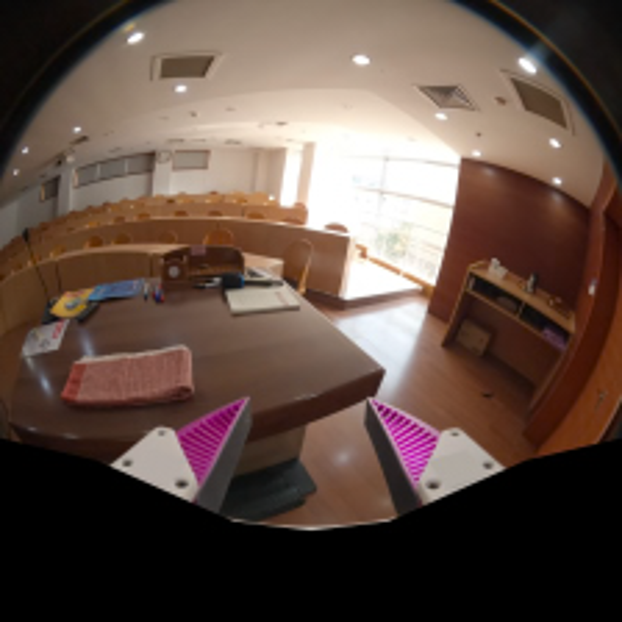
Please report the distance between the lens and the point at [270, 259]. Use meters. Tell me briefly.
The depth is 2.11m.
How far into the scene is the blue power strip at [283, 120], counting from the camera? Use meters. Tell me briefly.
I'd need a view that shows the blue power strip, and this one doesn't.
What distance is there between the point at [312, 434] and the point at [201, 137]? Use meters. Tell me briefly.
Around 6.40m, point to point.
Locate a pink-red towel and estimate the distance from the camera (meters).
[129, 376], 0.43m
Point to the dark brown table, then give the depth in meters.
[265, 367], 0.59m
